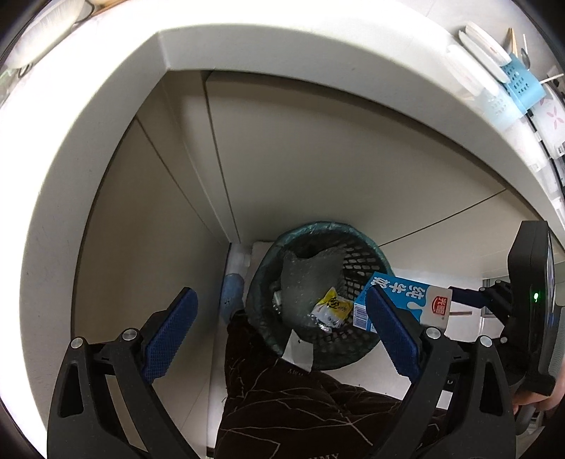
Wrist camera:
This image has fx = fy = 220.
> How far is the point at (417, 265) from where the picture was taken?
66.2cm
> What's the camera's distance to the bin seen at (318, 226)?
39.8cm
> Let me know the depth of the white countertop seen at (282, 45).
9.2cm
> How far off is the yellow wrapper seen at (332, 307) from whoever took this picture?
48.3cm
